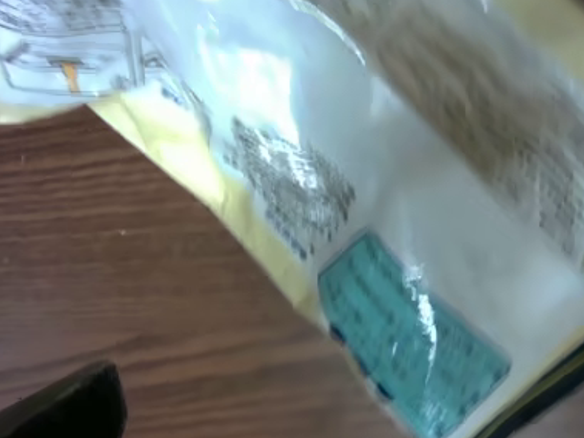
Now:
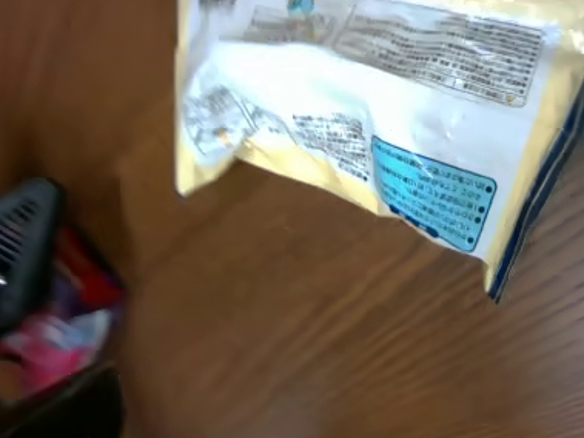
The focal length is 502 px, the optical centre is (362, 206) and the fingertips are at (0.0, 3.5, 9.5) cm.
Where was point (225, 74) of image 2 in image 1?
out of view
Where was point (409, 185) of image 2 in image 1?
[388, 327]
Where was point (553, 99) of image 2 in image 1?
out of view
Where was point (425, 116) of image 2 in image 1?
[469, 242]
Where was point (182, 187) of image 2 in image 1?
out of view
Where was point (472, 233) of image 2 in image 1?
[446, 425]
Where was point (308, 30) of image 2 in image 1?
out of view
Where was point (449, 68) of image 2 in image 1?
[533, 188]
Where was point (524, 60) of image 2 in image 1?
out of view
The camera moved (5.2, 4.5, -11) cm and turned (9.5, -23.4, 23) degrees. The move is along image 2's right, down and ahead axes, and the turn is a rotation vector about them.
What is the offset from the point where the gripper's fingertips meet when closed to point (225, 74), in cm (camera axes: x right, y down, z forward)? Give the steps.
Same point in image 1: out of view, so can't triangulate
Depth by eye ≈ 24.1 cm
Right of the camera = (x - centre x) × depth / focal length = (225 - 362) × 24.1 / 502 = -6.6 cm
Down from the camera = (y - centre y) × depth / focal length = (74 - 206) × 24.1 / 502 = -6.3 cm
Offset = (right, down, depth) - fingertips = (-6.6, -6.3, 24.1) - (0.0, 3.5, 9.5) = (-6.6, -9.8, 14.6) cm
Between the fingers? no
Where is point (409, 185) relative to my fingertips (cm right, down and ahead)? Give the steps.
Same point in image 1: (388, 327)
Lens distortion: small
Corrected for the turn = (388, 327) rotated by (-9.5, 23.4, -23) degrees = (691, 372)
Disparity in x = 691 - 409 = 282 px
Pixels from centre = 691 - 362 = 329 px
Depth = (focal length × move right - pixels from centre × move ahead) / disparity = (502 × 5.2 - 329 × (-11)) / 282 = (2610.4 - (-3619)) / 282 = 6229.4 / 282 = 22.1 cm
Right of the camera = (x - centre x) × depth / focal length = (409 - 362) × 22.1 / 502 = 2.1 cm
Down from the camera = (y - centre y) × depth / focal length = (185 - 206) × 22.1 / 502 = -0.9 cm
Offset = (right, down, depth) - fingertips = (2.1, -0.9, 22.1) - (0.0, 3.5, 9.5) = (2.1, -4.4, 12.6) cm
Between the fingers? no
